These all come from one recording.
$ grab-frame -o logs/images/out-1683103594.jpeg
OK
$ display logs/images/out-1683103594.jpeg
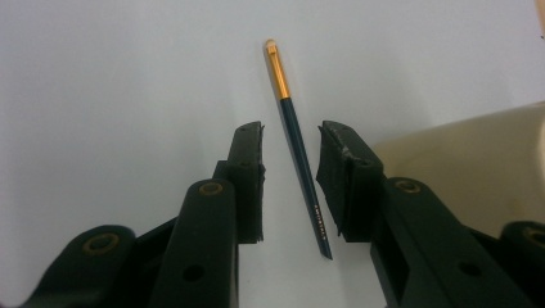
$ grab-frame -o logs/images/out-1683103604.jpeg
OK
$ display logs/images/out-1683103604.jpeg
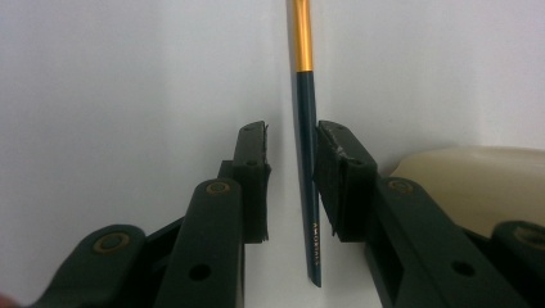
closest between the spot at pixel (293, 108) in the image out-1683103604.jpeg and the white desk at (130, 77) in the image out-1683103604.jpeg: The white desk at (130, 77) in the image out-1683103604.jpeg
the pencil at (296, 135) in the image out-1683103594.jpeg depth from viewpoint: 18.4 cm
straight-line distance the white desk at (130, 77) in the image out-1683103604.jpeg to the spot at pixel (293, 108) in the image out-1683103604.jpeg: 7.0 cm
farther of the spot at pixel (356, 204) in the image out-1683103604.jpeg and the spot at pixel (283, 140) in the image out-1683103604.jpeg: The spot at pixel (283, 140) in the image out-1683103604.jpeg
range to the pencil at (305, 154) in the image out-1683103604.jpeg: 13.3 cm
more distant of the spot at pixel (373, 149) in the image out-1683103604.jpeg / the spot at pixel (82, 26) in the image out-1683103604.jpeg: The spot at pixel (373, 149) in the image out-1683103604.jpeg
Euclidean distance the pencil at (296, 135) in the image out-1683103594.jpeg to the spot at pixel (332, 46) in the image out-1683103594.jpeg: 7.3 cm
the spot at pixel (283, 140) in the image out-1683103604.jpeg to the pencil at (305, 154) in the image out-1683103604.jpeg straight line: 1.2 cm
